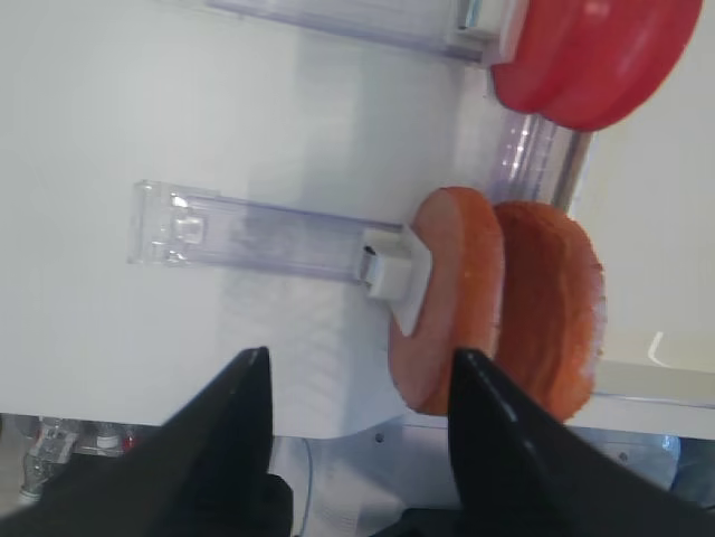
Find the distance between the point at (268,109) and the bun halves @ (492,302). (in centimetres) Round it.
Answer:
14 cm
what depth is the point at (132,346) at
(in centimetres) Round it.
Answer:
28 cm
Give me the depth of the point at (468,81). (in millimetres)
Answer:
263 mm
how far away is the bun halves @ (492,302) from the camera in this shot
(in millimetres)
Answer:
190 mm
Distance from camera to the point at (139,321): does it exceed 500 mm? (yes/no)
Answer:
no
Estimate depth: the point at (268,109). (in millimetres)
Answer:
255 mm
